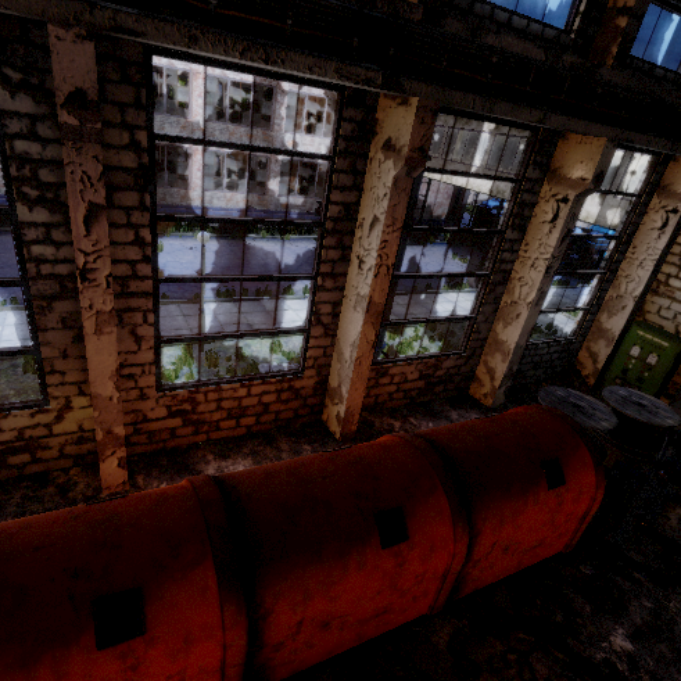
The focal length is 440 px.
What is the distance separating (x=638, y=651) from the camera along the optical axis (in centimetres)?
644

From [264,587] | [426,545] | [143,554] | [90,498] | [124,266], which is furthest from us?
[90,498]

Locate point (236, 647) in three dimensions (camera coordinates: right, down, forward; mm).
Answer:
(-1042, 3073, 4284)

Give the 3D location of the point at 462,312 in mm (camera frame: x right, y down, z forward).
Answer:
(5266, -1168, 19542)

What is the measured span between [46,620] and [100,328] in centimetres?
357

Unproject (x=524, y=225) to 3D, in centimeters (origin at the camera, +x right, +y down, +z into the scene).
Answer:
(410, -255, 1020)

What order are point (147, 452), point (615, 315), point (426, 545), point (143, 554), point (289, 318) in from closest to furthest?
point (143, 554), point (426, 545), point (147, 452), point (615, 315), point (289, 318)

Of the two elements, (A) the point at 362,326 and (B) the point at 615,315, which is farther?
(B) the point at 615,315

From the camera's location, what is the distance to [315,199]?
2870 centimetres

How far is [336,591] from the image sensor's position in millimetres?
4865

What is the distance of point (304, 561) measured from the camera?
469 cm

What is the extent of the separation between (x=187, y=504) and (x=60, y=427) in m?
3.86

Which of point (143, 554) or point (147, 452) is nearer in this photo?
point (143, 554)

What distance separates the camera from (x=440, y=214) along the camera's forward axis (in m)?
34.0

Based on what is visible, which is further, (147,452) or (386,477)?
(147,452)

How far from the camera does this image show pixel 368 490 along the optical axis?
213 inches

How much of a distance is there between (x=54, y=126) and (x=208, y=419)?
17.2ft

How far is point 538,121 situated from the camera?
7741 millimetres

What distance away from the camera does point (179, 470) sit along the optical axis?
25.9ft

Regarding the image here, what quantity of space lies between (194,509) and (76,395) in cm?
373

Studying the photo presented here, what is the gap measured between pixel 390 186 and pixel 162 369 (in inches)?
307

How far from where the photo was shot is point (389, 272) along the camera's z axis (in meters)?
7.92

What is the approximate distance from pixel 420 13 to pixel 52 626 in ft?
25.9
